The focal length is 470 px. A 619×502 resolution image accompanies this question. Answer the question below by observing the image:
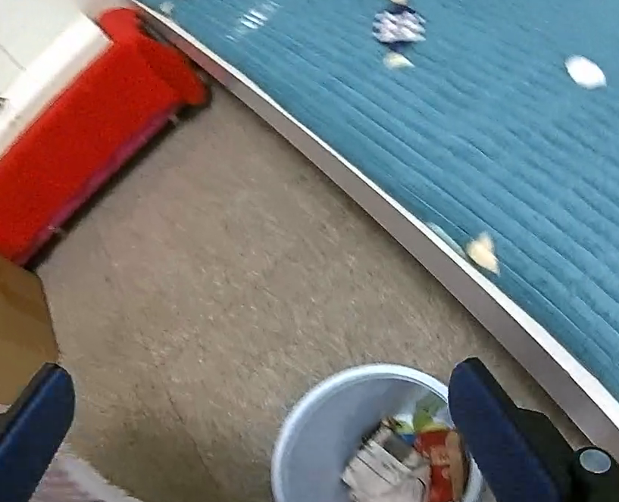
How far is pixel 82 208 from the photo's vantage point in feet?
4.392

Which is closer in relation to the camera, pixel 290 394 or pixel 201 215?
pixel 290 394

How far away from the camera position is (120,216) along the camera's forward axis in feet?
4.099

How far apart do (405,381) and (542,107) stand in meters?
0.361

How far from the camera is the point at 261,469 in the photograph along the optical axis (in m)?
0.787

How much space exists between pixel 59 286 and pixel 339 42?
3.555 feet

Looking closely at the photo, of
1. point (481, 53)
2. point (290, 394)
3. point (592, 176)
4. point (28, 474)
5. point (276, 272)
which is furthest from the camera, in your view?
point (276, 272)

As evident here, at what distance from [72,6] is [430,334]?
1347 millimetres

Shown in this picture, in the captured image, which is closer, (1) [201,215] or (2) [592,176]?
(2) [592,176]

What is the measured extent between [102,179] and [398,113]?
1.033 meters

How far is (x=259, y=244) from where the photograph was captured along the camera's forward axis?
1.020 meters

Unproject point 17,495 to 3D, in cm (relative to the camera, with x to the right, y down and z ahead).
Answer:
(-5.7, 5.0, 7.1)

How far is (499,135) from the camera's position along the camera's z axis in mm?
414

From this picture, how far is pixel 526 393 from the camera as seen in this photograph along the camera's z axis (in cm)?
67.8

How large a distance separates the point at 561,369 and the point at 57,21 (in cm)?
151.4

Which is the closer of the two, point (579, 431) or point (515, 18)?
point (515, 18)

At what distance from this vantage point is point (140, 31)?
42.83 inches

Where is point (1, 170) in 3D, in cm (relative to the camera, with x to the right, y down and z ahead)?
(-80.9, -20.9, 102.8)

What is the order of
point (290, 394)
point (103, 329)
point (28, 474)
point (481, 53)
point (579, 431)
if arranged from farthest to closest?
point (103, 329) > point (290, 394) > point (579, 431) > point (481, 53) > point (28, 474)

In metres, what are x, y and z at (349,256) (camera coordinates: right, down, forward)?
(0.079, 0.010, 0.921)

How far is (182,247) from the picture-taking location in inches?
43.43

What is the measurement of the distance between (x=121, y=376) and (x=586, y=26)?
3.608 ft

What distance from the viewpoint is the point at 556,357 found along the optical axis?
0.339 m
